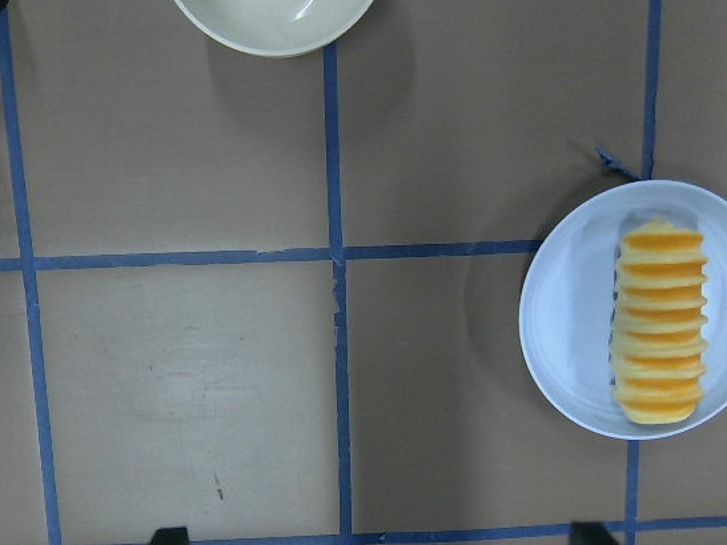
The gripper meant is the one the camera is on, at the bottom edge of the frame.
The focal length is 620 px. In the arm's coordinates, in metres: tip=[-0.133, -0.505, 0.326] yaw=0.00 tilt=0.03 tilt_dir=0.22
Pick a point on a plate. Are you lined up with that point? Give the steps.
Plate: pixel (567, 292)
Going straight down, the gripper lands at: (332, 343)
Error right in the image ~ 0.187 m
Error up in the image ~ 0.036 m
Image right, in the arm's axes = (cos(yaw), sin(yaw)) = (cos(0.00), sin(0.00)) = (1.000, 0.000)
Image up, in the arm's axes = (-sin(yaw), cos(yaw)) = (0.000, 1.000)
Move = error right * image right + error up * image up = 0.187 * (1.000, 0.000) + 0.036 * (0.000, 1.000) = (0.187, 0.036) m
Goal = tip + move = (-0.133, -0.505) + (0.187, 0.036) = (0.054, -0.469) m
Distance to move = sqrt(0.187**2 + 0.036**2) = 0.190 m
Lined up (within 0.02 m)? 0.190 >= 0.02, so no
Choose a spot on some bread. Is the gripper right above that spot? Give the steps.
Bread: pixel (659, 345)
Going straight down, the gripper lands at: (332, 343)
Error right in the image ~ 0.239 m
Error up in the image ~ -0.002 m
Image right, in the arm's axes = (cos(yaw), sin(yaw)) = (cos(0.00), sin(0.00)) = (1.000, 0.000)
Image up, in the arm's axes = (-sin(yaw), cos(yaw)) = (0.000, 1.000)
Move = error right * image right + error up * image up = 0.239 * (1.000, 0.000) + (-0.002) * (0.000, 1.000) = (0.239, -0.002) m
Goal = tip + move = (-0.133, -0.505) + (0.239, -0.002) = (0.106, -0.507) m
Distance to move = sqrt(0.239**2 + (-0.002)**2) = 0.239 m
Lined up (within 0.02 m)? 0.239 >= 0.02, so no
